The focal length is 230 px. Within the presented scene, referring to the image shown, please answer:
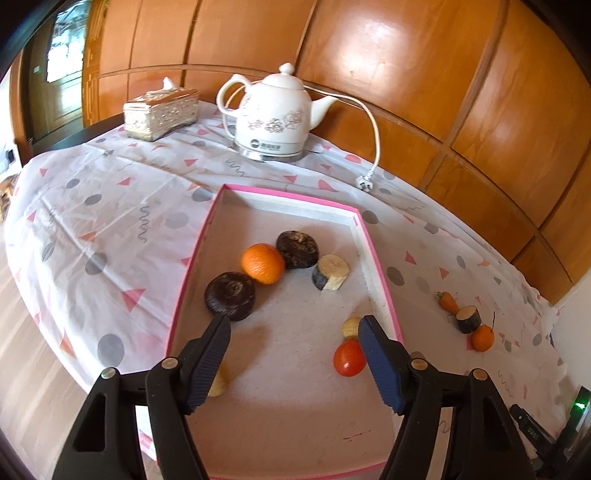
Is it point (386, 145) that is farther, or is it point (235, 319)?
point (386, 145)

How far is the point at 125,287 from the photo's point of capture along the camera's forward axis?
17.1 cm

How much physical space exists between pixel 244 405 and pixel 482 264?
49.5 cm

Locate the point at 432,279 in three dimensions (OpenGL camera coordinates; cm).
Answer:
(21.6, -3.5, -30.3)

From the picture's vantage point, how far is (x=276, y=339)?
181 mm

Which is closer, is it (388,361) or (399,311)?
(388,361)

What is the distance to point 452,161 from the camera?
1.269ft

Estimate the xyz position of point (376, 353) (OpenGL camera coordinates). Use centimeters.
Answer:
(3.6, -4.1, -8.7)

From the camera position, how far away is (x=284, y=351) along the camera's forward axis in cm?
17.6

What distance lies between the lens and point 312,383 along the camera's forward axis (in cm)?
16.3

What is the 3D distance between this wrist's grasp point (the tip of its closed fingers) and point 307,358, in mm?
69

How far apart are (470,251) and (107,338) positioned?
574mm

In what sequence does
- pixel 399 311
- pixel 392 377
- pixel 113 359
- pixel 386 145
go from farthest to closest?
pixel 386 145 → pixel 399 311 → pixel 113 359 → pixel 392 377

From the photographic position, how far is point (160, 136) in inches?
15.51

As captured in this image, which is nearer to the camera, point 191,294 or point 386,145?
point 191,294

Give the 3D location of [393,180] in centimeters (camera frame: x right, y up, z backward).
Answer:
(22.5, 17.2, -45.5)

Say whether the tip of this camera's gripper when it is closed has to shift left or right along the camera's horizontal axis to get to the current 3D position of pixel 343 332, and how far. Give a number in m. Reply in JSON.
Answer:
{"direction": "right", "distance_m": 0.044}

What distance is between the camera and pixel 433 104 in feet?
1.072

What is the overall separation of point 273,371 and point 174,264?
0.139m

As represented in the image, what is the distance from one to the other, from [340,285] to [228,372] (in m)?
0.138

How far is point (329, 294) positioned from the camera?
0.744 feet

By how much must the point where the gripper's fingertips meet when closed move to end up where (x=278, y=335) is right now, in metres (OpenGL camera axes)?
(-0.012, -0.031, -0.054)

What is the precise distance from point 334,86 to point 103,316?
1.846 ft

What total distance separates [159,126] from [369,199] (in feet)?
1.534

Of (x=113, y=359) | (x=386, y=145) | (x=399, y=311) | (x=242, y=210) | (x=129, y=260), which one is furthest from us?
(x=386, y=145)

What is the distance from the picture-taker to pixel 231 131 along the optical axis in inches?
17.47

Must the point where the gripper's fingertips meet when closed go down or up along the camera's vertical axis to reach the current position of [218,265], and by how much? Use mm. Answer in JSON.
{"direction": "up", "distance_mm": 27}
